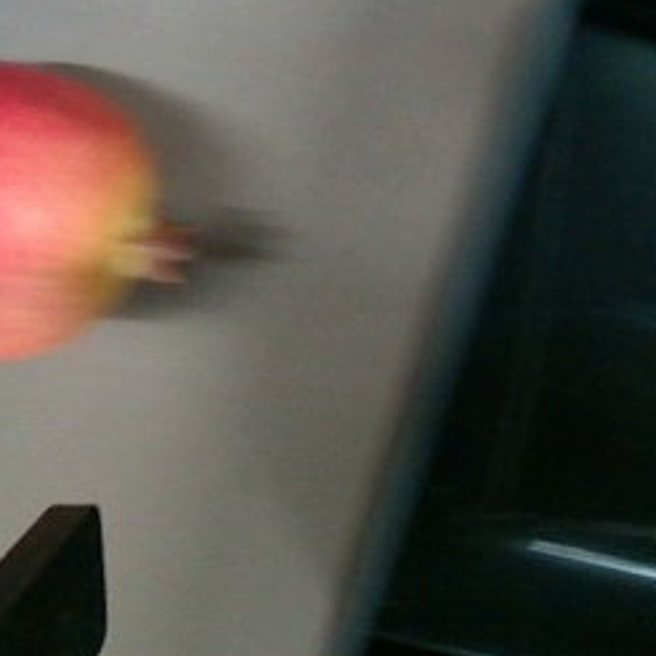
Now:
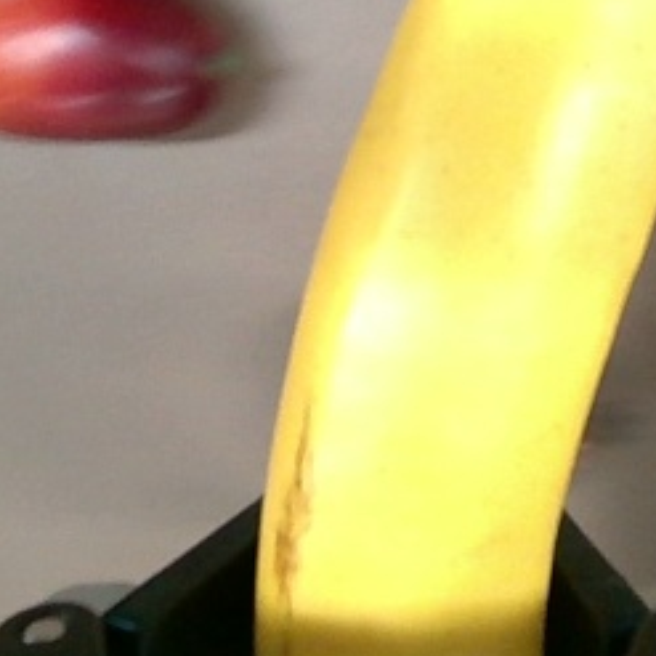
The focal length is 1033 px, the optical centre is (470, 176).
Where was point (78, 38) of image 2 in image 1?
out of view
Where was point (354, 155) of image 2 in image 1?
moved
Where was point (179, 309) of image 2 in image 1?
out of view
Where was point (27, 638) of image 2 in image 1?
on the gripper
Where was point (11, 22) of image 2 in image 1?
out of view
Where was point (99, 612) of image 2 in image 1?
on the gripper
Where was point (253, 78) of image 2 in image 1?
out of view
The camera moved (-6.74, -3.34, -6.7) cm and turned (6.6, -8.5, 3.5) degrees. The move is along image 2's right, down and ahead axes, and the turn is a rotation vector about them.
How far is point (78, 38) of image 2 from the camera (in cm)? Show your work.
Same point in image 1: out of view, so can't triangulate
Depth ≈ 32.7 cm
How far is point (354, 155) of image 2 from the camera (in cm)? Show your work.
Same point in image 1: it moved, so can't triangulate
Depth ≈ 12.1 cm
